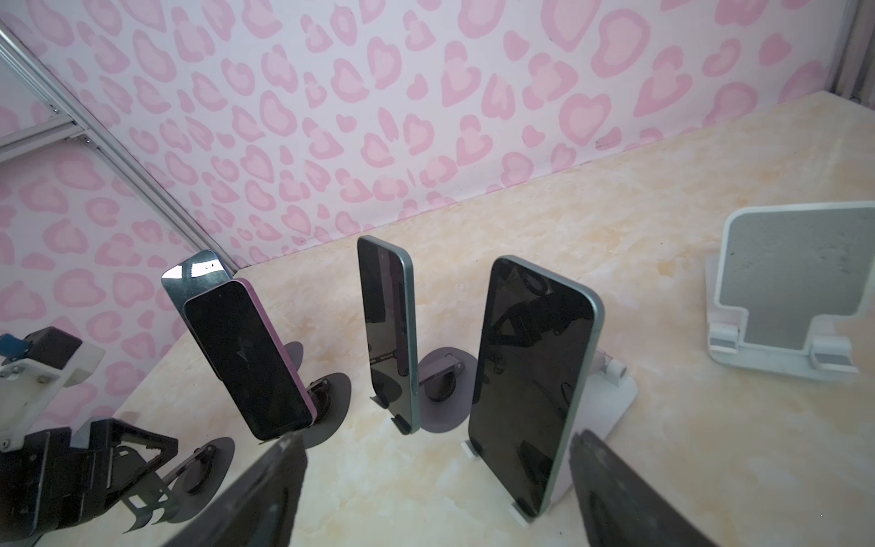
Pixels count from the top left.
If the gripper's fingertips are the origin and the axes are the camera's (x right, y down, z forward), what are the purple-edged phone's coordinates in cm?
(-18.3, -0.4, 18.4)
